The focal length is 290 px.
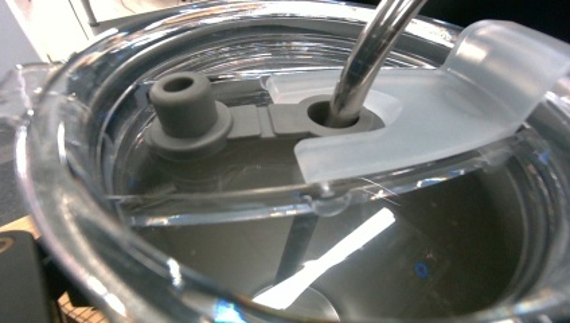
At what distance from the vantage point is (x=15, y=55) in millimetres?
1225

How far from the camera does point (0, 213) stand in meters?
1.010

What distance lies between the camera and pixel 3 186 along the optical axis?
1.090 metres

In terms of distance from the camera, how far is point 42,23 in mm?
1485

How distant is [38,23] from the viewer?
1479 mm

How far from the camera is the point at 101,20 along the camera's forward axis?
1468mm

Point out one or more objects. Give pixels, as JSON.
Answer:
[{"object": "metal straw", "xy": [366, 61]}, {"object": "grey plug", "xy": [182, 111]}]
